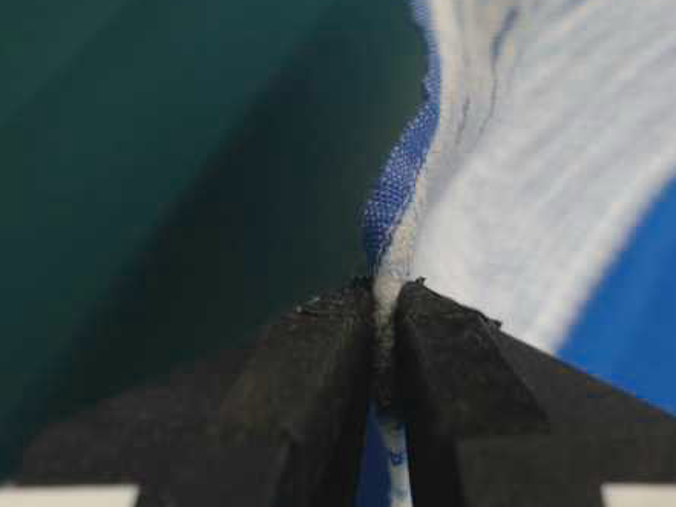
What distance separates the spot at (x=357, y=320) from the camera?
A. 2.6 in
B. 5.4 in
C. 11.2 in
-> B
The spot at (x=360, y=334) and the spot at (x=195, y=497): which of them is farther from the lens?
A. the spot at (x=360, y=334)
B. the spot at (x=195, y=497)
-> A
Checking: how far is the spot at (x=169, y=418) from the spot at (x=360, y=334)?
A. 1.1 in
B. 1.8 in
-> B
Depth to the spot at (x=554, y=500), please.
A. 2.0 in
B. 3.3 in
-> B
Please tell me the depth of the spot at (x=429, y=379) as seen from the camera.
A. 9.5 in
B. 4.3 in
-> B
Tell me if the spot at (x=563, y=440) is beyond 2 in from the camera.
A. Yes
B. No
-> A
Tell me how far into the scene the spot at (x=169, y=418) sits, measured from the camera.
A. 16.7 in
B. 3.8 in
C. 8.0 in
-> B
